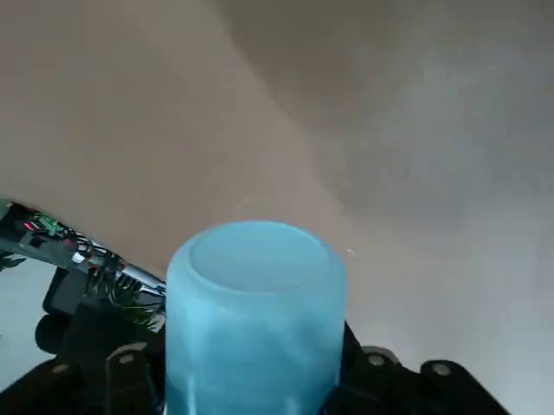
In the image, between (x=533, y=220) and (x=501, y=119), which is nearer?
(x=501, y=119)

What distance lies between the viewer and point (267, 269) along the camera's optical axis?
100 millimetres

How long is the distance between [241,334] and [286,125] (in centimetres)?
12.6

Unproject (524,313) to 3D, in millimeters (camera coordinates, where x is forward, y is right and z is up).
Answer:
(311, 229, -95)

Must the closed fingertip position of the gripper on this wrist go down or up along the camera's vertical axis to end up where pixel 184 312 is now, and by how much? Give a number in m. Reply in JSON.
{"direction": "up", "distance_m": 0.023}

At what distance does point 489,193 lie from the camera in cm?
18.2

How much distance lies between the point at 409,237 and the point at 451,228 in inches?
1.31

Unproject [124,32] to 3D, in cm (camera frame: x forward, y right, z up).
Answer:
(16.1, -7.5, 8.7)

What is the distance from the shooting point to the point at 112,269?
2.248 feet

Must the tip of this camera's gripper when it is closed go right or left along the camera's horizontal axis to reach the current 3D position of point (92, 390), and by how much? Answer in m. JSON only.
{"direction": "left", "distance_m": 0.044}

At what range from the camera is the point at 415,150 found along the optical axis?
172 millimetres

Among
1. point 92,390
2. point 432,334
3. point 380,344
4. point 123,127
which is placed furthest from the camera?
point 380,344

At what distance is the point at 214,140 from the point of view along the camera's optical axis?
0.715 ft

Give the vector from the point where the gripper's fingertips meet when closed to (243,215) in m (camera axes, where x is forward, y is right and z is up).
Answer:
(0.151, -0.024, 0.048)

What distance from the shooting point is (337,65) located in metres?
0.142

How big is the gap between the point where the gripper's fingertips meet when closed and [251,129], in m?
0.108

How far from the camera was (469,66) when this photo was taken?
0.412 ft

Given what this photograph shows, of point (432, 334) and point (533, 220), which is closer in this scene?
point (533, 220)

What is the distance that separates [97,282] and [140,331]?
0.528 metres

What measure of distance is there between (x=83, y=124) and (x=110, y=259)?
494 millimetres

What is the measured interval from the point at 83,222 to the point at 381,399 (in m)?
0.536

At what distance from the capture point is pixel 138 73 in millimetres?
183

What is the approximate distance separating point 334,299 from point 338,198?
0.466 ft

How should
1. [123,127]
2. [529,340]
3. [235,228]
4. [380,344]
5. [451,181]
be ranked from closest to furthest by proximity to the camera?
[235,228] → [451,181] → [123,127] → [529,340] → [380,344]

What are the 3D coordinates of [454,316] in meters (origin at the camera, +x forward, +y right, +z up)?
(0.377, 0.198, -0.118)

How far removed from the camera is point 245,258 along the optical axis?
0.104 metres

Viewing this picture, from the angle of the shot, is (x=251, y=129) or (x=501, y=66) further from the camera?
(x=251, y=129)
